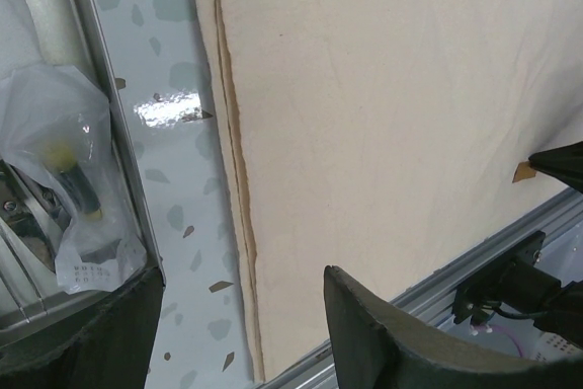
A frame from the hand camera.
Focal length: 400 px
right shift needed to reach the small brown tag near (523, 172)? Yes
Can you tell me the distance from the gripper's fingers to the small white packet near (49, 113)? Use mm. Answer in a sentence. Right now, the small white packet near (49, 113) is 95 mm from the gripper tips.
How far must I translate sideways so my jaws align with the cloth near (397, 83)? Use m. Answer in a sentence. The lateral offset of the cloth near (397, 83) from the gripper fingertips is 0.101 m right.
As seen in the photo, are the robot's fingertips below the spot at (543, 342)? No.
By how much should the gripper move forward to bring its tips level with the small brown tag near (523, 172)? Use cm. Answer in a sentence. Measured along the approach axis, the fingertips are short of the small brown tag near (523, 172) by 25.2 cm.
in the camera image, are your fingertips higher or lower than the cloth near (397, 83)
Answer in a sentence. In the camera image, the fingertips appear lower than the cloth near (397, 83).
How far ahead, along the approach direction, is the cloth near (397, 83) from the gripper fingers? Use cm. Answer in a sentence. To be level with the cloth near (397, 83), the gripper must still advance 16.5 cm.
